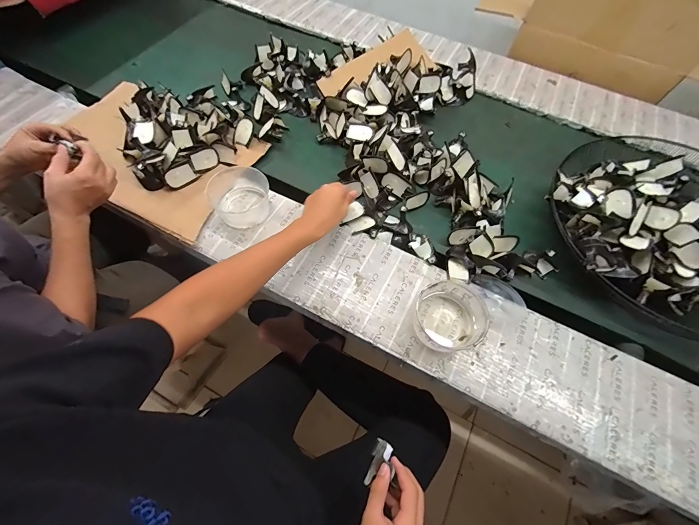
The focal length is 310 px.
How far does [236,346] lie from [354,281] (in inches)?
38.14

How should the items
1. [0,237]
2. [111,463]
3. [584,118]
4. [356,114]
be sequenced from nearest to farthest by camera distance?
[111,463]
[0,237]
[356,114]
[584,118]

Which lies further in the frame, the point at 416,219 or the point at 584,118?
the point at 584,118

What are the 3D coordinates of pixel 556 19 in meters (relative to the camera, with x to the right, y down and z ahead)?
(0.589, -0.690, 0.892)

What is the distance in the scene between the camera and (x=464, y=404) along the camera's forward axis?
4.269ft

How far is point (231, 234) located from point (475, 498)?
4.188 feet

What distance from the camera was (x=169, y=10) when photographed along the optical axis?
3.653 ft

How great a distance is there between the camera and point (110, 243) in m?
0.91

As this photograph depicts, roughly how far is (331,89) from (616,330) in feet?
2.81

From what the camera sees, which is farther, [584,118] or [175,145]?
[584,118]

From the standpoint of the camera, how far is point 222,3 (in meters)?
1.09

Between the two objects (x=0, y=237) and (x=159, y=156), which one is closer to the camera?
(x=0, y=237)

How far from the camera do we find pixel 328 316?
22.53 inches

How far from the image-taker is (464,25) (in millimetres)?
1646

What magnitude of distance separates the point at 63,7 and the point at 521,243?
4.764ft

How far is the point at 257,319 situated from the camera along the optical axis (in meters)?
0.95

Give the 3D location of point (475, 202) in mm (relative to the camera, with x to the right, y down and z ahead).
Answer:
(272, -128, 675)

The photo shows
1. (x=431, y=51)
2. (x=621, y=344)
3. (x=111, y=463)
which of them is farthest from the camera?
(x=431, y=51)

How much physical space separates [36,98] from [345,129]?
2.707 feet

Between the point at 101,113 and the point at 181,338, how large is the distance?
76.2 centimetres

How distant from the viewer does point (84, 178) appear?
0.53m

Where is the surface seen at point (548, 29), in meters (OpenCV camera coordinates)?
(0.580, -0.678, 0.912)

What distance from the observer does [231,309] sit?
0.45 m
